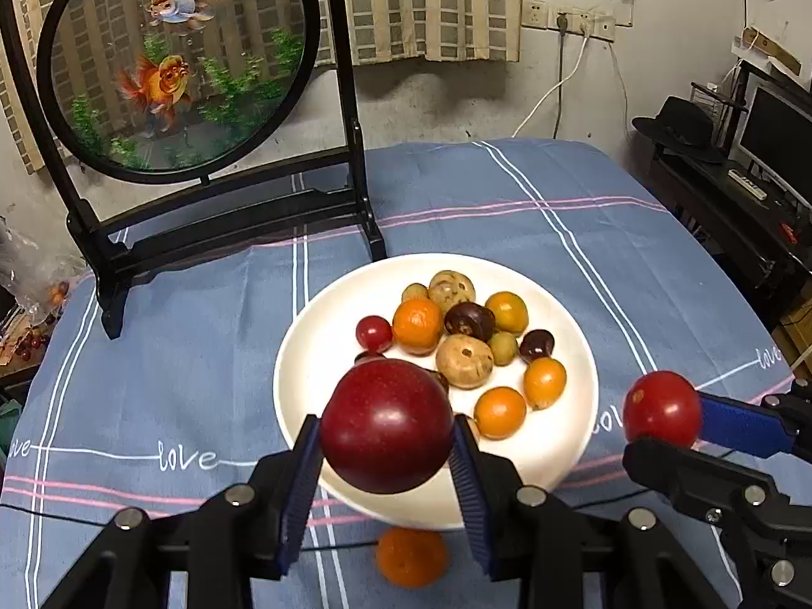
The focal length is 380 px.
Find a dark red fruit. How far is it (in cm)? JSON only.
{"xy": [388, 415], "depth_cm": 9.9}
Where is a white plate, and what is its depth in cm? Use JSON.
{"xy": [319, 348], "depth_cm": 32.6}
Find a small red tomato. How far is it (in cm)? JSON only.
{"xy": [661, 407], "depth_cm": 9.5}
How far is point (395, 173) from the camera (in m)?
0.527
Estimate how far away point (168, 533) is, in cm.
6.7
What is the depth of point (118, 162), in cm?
31.2
